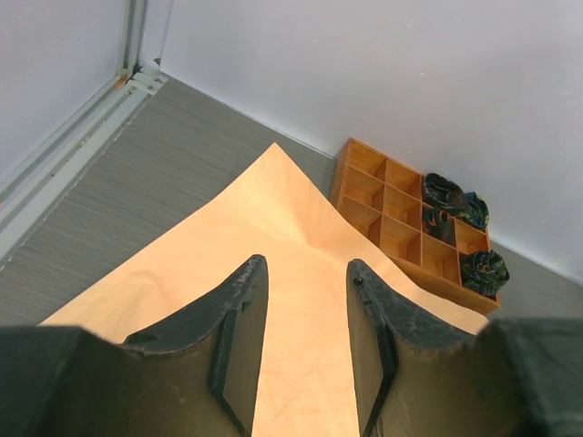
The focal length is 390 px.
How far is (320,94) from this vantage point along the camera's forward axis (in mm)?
744

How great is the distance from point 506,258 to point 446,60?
475 mm

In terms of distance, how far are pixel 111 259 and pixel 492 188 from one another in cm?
73.2

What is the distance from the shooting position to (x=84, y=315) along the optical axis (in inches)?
17.94

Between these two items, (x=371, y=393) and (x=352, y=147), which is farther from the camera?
(x=352, y=147)

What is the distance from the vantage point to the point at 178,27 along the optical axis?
70.9 cm

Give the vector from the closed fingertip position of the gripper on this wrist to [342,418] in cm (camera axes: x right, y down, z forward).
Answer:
(6.0, 23.7, 34.7)

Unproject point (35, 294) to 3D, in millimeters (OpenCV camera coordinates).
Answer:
(-286, 85, 451)

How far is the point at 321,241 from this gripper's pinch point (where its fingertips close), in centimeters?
49.6

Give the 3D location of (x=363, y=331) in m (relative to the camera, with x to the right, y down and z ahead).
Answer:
(0.018, 0.027, 0.094)

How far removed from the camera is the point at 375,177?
0.806 metres

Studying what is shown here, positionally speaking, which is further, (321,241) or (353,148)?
(353,148)

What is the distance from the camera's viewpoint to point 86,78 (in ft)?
2.172

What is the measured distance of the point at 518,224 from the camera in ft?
2.846

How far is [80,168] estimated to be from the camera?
573 millimetres

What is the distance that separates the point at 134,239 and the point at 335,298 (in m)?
0.303

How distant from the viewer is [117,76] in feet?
2.466

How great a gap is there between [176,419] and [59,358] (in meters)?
0.031

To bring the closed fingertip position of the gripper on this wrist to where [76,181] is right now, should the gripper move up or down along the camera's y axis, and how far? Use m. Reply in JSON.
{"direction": "up", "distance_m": 0.070}

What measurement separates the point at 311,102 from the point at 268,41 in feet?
0.445

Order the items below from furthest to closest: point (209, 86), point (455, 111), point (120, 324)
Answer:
point (209, 86)
point (455, 111)
point (120, 324)

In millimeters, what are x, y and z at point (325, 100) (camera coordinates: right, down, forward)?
(66, -226, 752)

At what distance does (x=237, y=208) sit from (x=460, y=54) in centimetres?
44.9

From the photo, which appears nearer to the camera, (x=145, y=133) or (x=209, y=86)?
(x=145, y=133)

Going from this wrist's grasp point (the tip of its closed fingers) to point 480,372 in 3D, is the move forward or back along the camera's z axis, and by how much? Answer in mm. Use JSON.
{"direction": "back", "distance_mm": 112}

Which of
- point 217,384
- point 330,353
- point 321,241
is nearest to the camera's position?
point 217,384

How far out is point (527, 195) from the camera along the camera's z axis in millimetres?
808
